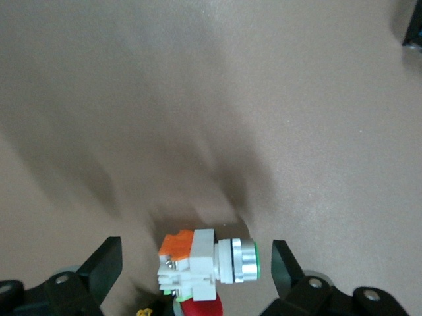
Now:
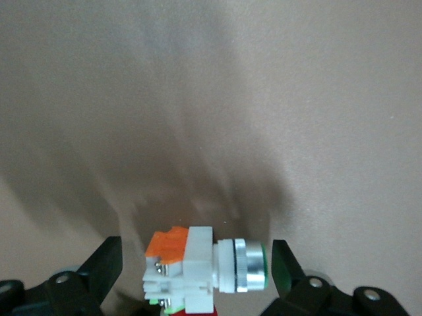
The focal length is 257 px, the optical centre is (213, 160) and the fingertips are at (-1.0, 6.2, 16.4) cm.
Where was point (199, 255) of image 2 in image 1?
[203, 253]
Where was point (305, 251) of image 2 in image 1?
[294, 247]
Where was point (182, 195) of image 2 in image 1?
[187, 203]
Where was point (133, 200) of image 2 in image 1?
[146, 209]
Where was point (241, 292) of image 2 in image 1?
[238, 283]
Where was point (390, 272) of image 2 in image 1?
[370, 263]
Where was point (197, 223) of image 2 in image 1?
[201, 226]
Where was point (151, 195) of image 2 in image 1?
[161, 204]
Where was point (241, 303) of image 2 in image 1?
[241, 293]
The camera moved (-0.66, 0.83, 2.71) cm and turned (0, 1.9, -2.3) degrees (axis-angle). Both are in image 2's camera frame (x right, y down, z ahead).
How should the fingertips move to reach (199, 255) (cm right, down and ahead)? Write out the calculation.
Match in image 1: (203, 253)
Lens distortion: small
Corrected for the turn = (203, 253) rotated by (0, -1.9, 2.3) degrees = (191, 253)
Parallax in x = 191 - 199 = -8 px, too small to triangulate
Depth ~ 12.4 cm
Right of the camera = (x - centre x) * depth / focal length = (199 - 213) * 12.4 / 257 = -0.7 cm
Down from the camera = (y - centre y) * depth / focal length = (255 - 160) * 12.4 / 257 = 4.6 cm
From the fingertips = (right, down, depth) - fingertips = (-0.7, 4.6, 12.4) - (-1.0, 6.2, 16.4) = (0.3, -1.6, -4.0) cm
Between the fingers? no
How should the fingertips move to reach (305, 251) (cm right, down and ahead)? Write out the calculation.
Match in image 1: (294, 247)
Lens distortion: small
Corrected for the turn = (294, 247) rotated by (0, -1.9, 2.3) degrees = (281, 249)
Parallax in x = 281 - 305 = -24 px
Pixels from centre = 281 - 213 = 68 px
Depth = (focal length * move right - pixels from centre * move ahead) / parallax = (257 * (-0.66) - 68 * 2.71) / (-24) = (-169.62 - 184.28) / (-24) = -353.9 / (-24) = 14.7 cm
Right of the camera = (x - centre x) * depth / focal length = (305 - 213) * 14.7 / 257 = 5.3 cm
Down from the camera = (y - centre y) * depth / focal length = (251 - 160) * 14.7 / 257 = 5.2 cm
From the fingertips = (right, down, depth) - fingertips = (5.3, 5.2, 14.7) - (-1.0, 6.2, 16.4) = (6.3, -1.0, -1.7) cm
Between the fingers? no
